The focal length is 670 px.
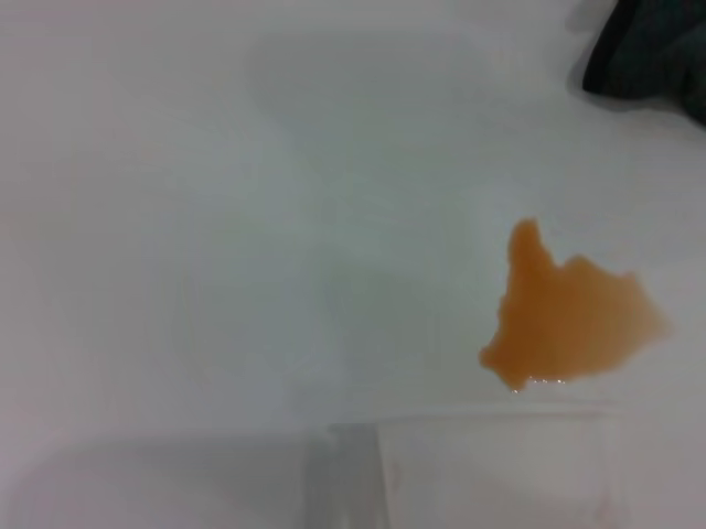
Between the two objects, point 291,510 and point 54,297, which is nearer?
point 291,510

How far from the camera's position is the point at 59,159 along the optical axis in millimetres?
276

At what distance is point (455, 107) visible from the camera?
0.295m

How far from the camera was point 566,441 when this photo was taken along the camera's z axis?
0.238m

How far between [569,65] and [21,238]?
244 millimetres

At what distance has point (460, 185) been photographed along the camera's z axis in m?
0.279

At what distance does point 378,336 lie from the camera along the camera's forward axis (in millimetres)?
251

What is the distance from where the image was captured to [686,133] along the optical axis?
294 mm

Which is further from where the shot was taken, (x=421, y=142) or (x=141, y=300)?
(x=421, y=142)

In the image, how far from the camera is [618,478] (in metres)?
0.233

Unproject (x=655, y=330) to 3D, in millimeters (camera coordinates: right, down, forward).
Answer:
(117, 24, 257)

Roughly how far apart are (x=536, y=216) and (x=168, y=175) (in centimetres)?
15.1

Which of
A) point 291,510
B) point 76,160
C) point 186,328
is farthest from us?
point 76,160

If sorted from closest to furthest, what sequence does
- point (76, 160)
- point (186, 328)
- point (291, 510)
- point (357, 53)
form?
point (291, 510) < point (186, 328) < point (76, 160) < point (357, 53)

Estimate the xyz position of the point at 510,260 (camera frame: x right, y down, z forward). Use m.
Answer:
(0.065, -0.003, 0.266)

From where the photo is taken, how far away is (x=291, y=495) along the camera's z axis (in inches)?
8.93

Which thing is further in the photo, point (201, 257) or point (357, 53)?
point (357, 53)

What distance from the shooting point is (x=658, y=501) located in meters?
0.231

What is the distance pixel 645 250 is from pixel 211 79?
19.6 centimetres

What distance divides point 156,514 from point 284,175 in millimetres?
136

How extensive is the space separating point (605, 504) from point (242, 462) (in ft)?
0.406

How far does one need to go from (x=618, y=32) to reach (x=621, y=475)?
0.612 feet

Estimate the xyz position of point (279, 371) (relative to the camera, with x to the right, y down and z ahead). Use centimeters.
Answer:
(-2.4, 3.8, 24.4)
